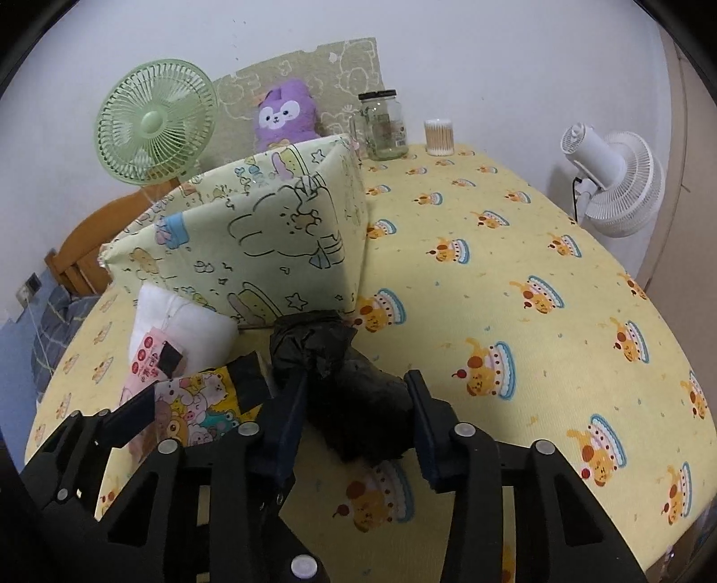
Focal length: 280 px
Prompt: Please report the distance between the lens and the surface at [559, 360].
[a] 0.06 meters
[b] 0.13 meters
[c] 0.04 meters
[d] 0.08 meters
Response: b

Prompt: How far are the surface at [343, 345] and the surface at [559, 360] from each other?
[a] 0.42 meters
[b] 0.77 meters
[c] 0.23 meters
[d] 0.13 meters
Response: d

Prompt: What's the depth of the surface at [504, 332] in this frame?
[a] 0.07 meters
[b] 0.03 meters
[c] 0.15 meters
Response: c

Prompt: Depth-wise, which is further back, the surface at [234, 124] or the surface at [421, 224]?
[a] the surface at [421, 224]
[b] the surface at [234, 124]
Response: b

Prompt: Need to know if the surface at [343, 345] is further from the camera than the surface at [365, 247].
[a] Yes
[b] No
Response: b

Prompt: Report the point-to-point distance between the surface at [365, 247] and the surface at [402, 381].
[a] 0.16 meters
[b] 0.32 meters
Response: a

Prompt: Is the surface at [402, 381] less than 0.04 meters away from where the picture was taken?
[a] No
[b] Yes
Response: a

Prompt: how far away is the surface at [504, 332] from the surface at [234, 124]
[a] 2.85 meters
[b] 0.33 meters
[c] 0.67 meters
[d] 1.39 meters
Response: c

